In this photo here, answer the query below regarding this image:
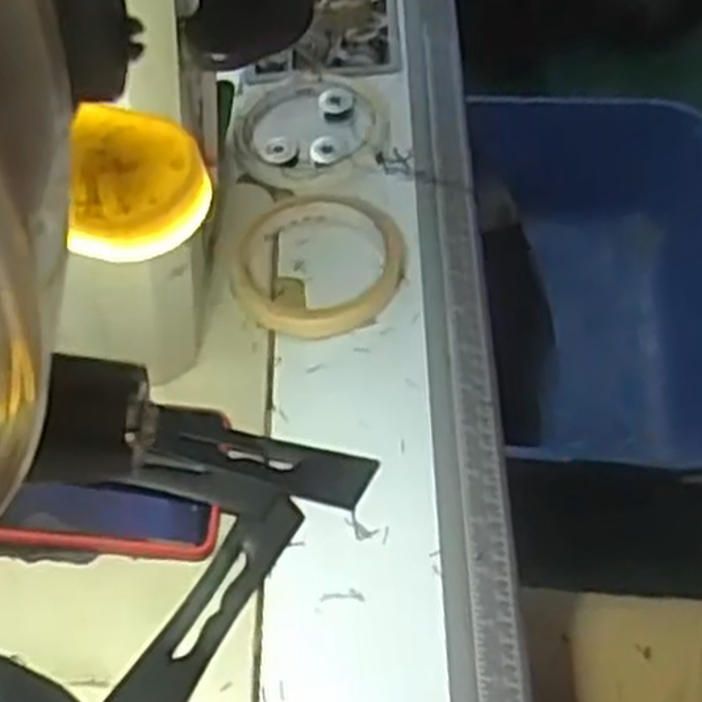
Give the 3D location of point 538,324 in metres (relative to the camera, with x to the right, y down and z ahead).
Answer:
(0.250, -0.036, 1.437)

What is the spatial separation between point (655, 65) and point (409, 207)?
4.340 feet

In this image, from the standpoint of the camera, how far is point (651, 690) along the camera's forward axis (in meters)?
0.556

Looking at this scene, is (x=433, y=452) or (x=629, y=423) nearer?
(x=433, y=452)

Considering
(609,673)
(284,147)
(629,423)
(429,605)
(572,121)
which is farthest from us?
(572,121)

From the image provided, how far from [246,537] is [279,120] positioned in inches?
10.77

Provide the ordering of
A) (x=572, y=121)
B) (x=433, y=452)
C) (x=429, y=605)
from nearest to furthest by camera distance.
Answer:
(x=429, y=605), (x=433, y=452), (x=572, y=121)

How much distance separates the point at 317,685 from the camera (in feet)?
1.462

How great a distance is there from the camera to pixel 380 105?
0.647 meters

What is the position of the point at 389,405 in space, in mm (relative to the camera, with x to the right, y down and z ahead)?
(19, 27, 525)

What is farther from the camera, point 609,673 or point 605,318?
point 605,318

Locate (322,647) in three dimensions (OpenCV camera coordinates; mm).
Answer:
(-12, 129, 455)

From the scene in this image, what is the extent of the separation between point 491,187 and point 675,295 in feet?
0.954

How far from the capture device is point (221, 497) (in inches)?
19.09

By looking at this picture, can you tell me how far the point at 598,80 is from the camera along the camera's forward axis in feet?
5.832

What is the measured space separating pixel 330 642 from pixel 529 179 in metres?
1.146

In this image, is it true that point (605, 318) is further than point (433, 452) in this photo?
Yes

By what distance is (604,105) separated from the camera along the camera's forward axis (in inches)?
61.32

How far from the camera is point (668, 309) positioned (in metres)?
1.467

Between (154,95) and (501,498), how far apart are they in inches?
9.98

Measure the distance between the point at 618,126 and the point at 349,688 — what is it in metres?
1.259

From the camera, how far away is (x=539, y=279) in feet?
4.804

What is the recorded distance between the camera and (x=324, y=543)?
1.588 feet
